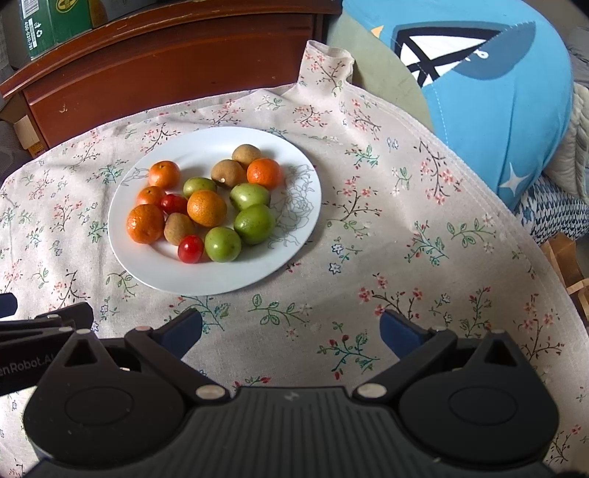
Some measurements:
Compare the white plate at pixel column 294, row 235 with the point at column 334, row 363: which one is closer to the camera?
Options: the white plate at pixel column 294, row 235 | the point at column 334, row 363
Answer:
the point at column 334, row 363
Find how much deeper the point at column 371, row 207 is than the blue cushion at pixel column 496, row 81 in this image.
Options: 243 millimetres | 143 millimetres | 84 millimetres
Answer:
143 millimetres
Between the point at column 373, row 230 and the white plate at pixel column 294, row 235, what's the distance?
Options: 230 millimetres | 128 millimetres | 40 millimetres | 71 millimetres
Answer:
71 millimetres
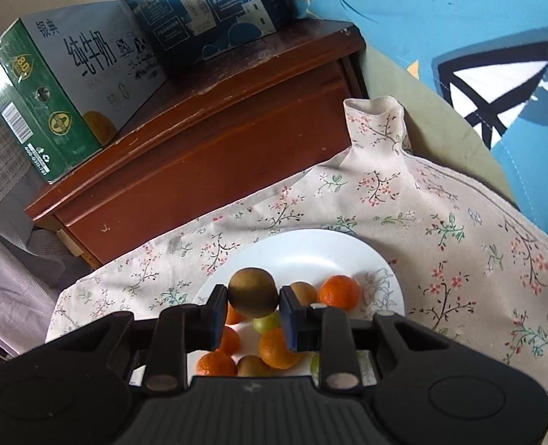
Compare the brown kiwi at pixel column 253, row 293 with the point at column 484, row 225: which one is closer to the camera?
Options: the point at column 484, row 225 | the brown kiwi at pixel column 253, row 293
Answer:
the brown kiwi at pixel column 253, row 293
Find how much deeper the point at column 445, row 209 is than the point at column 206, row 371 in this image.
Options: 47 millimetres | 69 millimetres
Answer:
47 millimetres
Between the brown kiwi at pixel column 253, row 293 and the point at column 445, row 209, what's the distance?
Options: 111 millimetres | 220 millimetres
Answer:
220 millimetres
